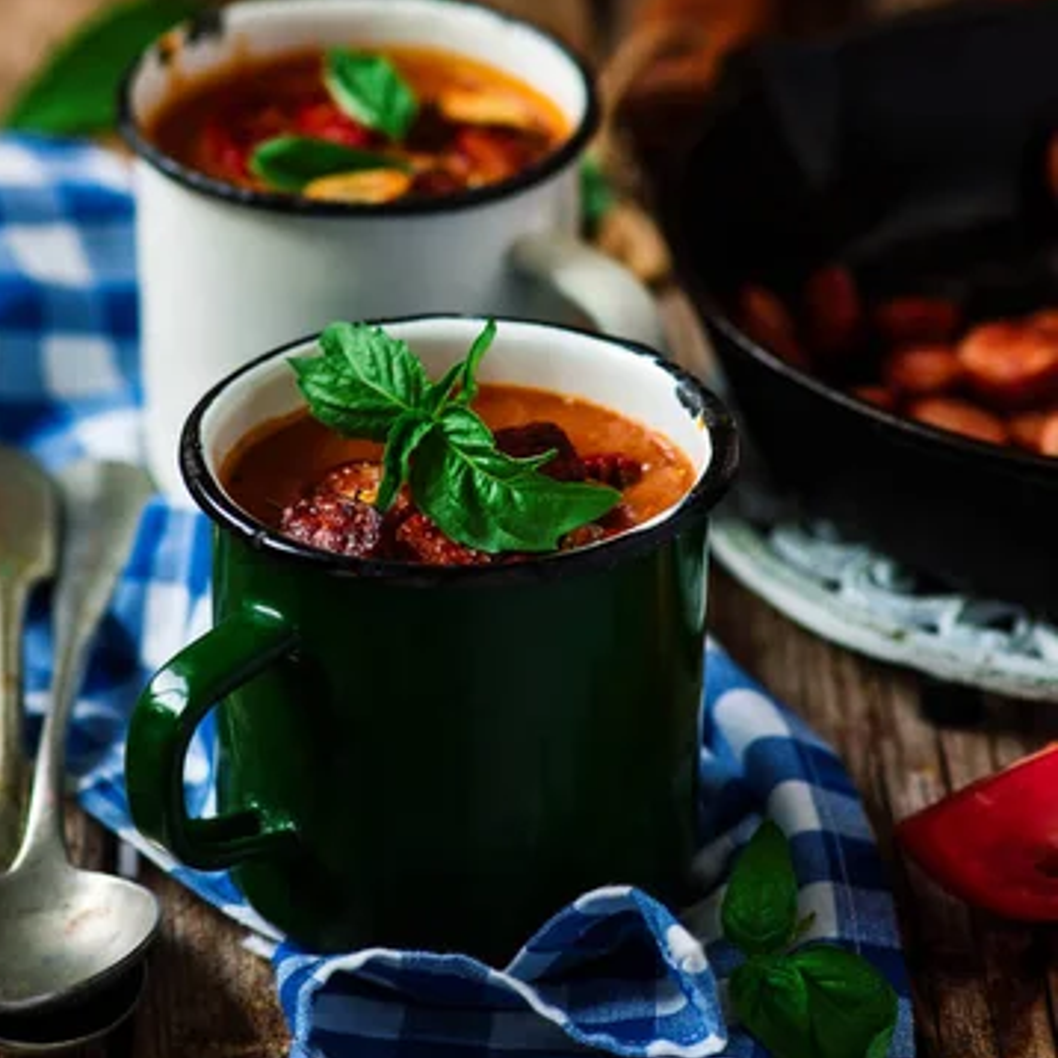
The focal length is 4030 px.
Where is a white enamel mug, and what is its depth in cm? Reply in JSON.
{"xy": [338, 246], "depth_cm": 70.5}
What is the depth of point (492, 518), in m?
0.604
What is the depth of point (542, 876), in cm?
62.4
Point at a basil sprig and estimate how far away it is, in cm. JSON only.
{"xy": [441, 441], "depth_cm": 61.5}
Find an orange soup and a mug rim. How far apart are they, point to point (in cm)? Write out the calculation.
Orange soup: at (524, 427), depth ≈ 63.7 cm
Mug rim: at (483, 571), depth ≈ 59.4 cm
Difference in the image plane ≈ 2.1 cm
Depth difference = 63.7 - 59.4 = 4.3 cm
Distance = sqrt(difference in the image plane^2 + depth difference^2) = sqrt(2.1^2 + 4.3^2) = 4.8 cm
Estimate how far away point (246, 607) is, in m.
0.612
